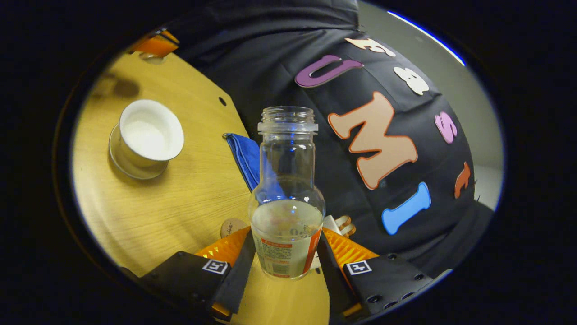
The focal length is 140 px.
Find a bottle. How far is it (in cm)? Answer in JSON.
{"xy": [285, 201], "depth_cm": 9.2}
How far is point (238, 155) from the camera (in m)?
0.408
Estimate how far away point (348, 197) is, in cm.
52.8
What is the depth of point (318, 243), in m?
0.116
